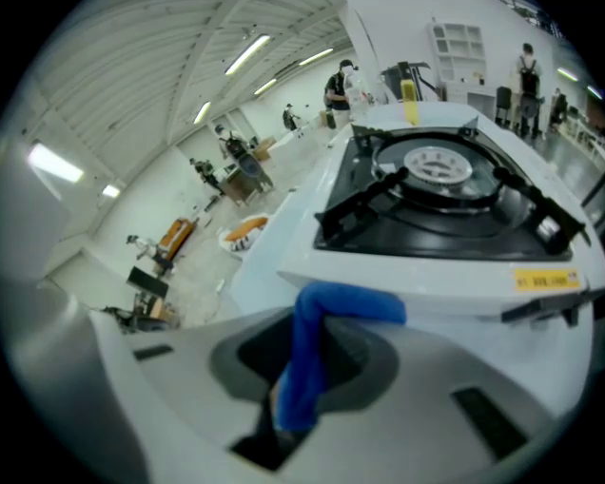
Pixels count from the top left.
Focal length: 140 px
Prompt: Give me the depth of the blue cloth at pixel (307, 345). Roughly is fine. Write numbers in words.
Response: nine centimetres

Prompt: How far back from the lens is the spot at (324, 142)? Roughly is fine. Write numbers in words.
Response: three hundred sixty-five centimetres

Prompt: Find the depth of the spot at (202, 168). Roughly is fine. Write numbers in words.
Response: three hundred ninety-four centimetres

Prompt: Next: the spot at (361, 280) or the spot at (195, 240), which is closer to the camera?
Response: the spot at (361, 280)

